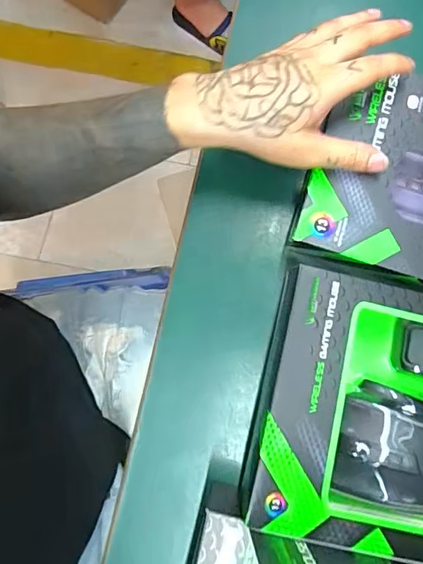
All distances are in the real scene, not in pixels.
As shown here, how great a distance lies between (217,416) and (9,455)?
135 mm

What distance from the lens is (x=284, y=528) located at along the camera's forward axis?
29.8cm

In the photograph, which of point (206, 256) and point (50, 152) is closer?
point (50, 152)

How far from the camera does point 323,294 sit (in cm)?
30.6

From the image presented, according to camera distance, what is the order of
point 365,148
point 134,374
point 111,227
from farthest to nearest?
point 111,227 > point 134,374 > point 365,148

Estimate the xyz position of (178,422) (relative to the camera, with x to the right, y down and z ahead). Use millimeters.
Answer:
(-22, 99, 372)

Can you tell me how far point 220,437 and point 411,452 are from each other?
0.440 ft

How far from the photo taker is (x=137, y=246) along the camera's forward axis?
3.817 ft

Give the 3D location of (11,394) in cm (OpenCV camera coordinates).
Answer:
(-12.2, 6.6, 32.3)

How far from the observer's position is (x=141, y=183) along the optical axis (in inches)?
43.74

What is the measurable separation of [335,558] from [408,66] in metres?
0.318

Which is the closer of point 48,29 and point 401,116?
point 401,116

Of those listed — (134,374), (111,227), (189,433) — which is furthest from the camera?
(111,227)

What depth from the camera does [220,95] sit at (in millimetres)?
280

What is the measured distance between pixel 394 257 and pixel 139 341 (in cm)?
28.8

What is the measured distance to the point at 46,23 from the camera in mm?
1163

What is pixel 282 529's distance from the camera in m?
0.298

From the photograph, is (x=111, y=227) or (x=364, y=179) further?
(x=111, y=227)

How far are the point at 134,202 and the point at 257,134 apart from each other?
88.5cm

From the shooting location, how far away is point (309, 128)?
290mm

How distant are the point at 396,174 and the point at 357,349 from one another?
13.4 cm

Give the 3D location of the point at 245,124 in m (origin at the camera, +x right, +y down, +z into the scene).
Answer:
(0.022, -0.101, 0.280)

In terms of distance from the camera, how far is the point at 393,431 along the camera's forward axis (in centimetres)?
31.9
